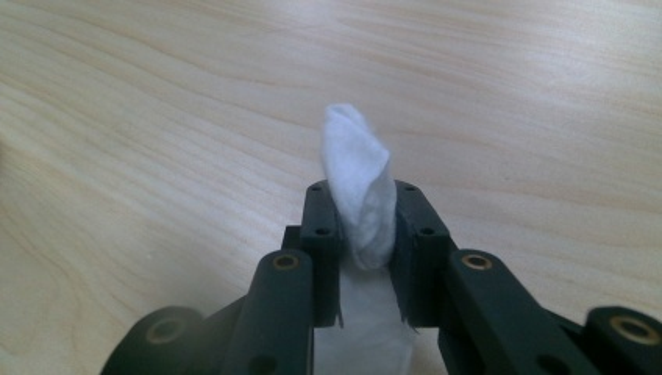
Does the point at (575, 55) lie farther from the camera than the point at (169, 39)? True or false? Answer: False
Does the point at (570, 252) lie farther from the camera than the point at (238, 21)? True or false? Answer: False
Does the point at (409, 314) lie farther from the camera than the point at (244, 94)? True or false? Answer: False
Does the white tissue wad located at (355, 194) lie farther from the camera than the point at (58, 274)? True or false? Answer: False
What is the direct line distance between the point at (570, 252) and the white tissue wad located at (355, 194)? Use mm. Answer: It's about 86 mm.
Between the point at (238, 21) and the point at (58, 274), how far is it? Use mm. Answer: I get 146 mm.
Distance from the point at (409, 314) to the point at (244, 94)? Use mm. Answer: The distance is about 125 mm.
